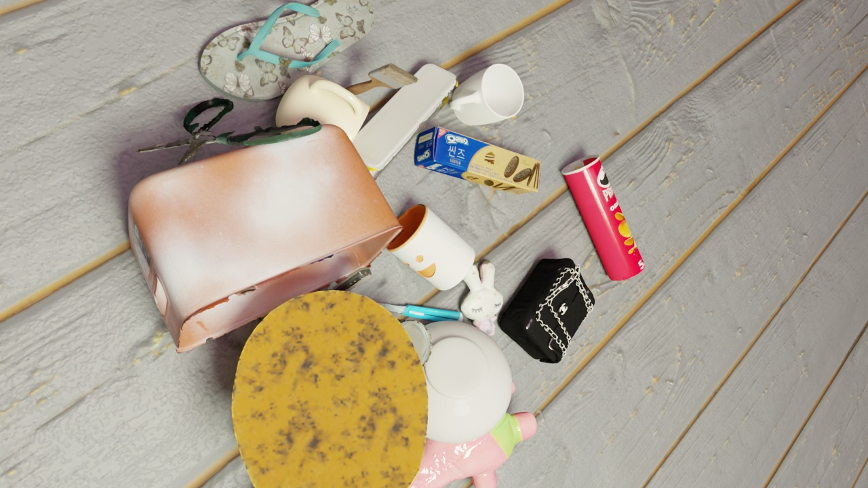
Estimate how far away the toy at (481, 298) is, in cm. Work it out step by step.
Edges: (489, 261), (479, 328)
True size across the view ≈ 10.6 cm
Size in pixels = sqrt((489 - 479)^2 + (328 - 261)^2) = 68 px
Focal length ≈ 620 px
Distance from the camera = focal length * true size / size in pixels = 620 * 10.6 / 68 = 96.6 cm
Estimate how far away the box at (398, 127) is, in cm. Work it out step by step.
Edges: (445, 69), (362, 160)
True size across the view ≈ 17.8 cm
Size in pixels = sqrt((445 - 362)^2 + (160 - 69)^2) = 123 px
Distance from the camera = focal length * true size / size in pixels = 620 * 17.8 / 123 = 89.7 cm
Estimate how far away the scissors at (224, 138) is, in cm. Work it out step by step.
Edges: (138, 151), (320, 124)
True size across the view ≈ 20.6 cm
Size in pixels = sqrt((320 - 138)^2 + (151 - 124)^2) = 184 px
Distance from the camera = focal length * true size / size in pixels = 620 * 20.6 / 184 = 69.4 cm
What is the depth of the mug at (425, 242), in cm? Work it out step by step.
Edges: (398, 218), (466, 277)
True size across the view ≈ 12.9 cm
Size in pixels = sqrt((466 - 398)^2 + (277 - 218)^2) = 90 px
Distance from the camera = focal length * true size / size in pixels = 620 * 12.9 / 90 = 88.9 cm
